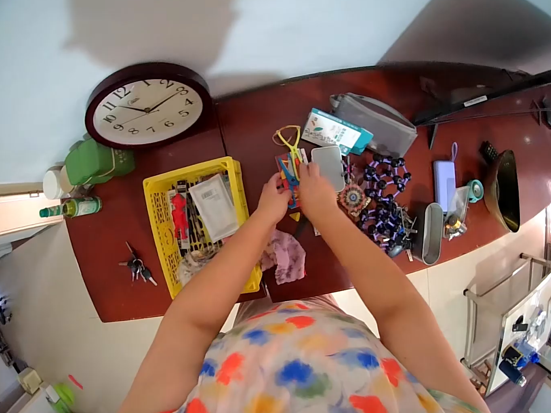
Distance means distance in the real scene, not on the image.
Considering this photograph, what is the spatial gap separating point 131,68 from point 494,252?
2298mm

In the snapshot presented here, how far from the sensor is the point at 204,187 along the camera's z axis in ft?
1.926

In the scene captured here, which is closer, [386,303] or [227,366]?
[227,366]

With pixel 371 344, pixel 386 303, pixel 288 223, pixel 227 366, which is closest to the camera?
pixel 227 366

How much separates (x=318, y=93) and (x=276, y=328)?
582 mm

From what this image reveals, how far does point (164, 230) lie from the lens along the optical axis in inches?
22.37

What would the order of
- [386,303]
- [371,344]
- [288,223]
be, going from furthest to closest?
[288,223] > [386,303] > [371,344]

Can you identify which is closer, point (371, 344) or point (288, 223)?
point (371, 344)

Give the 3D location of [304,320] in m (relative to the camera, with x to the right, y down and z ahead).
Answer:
(0.041, 0.170, 0.341)

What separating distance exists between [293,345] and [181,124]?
21.43 inches

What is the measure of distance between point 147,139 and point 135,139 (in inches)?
1.22

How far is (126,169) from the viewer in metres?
0.581

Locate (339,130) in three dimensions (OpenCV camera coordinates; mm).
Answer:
(142, -174, 533)

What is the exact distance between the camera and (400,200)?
60.8 centimetres

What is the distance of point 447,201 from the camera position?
568 millimetres

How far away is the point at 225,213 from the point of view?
1.927 feet

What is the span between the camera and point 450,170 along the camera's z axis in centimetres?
56.6

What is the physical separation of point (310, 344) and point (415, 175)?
1.763ft

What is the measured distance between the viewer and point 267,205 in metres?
0.477

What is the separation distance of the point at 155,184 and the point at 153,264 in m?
0.256

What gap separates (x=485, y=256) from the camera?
51.20 inches

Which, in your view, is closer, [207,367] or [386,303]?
[207,367]

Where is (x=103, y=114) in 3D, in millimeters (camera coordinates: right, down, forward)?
(-367, -197, 407)
